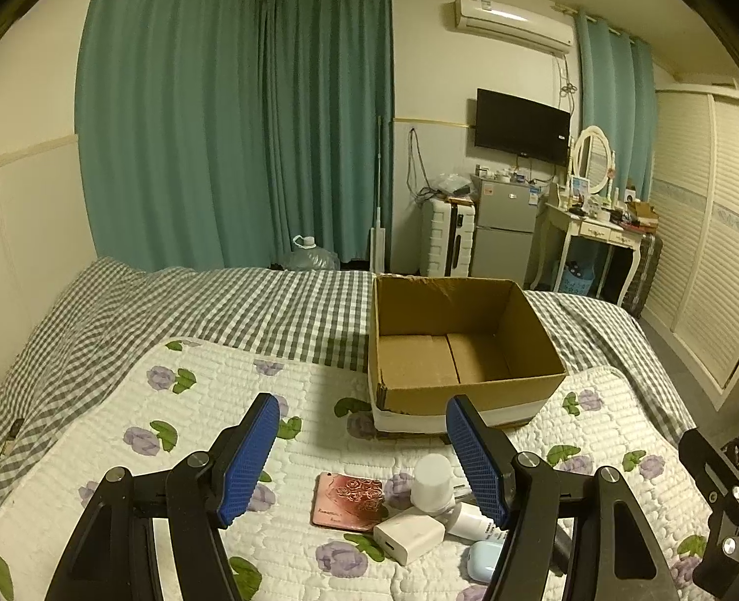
In three-dimensional space, how far apart are pixel (342, 436) and pixel (365, 469)? -> 0.051m
is pixel (561, 299) more distant from the lens than pixel (182, 420)
True or false? -> true
I'm wondering how far pixel (341, 148) is from pixel (436, 497). -> 2.201m
pixel (342, 436) vs pixel (341, 148), which is further away -> pixel (341, 148)
For this image, determine the depth of pixel (365, 469). -> 0.311m
What distance separates pixel (393, 366) from the camera? -> 0.436m
Is pixel (436, 497) less than 0.5m from the camera? True or false? -> true
Compute the norm of the vector from pixel (393, 366) to pixel (182, 420). -> 0.300m
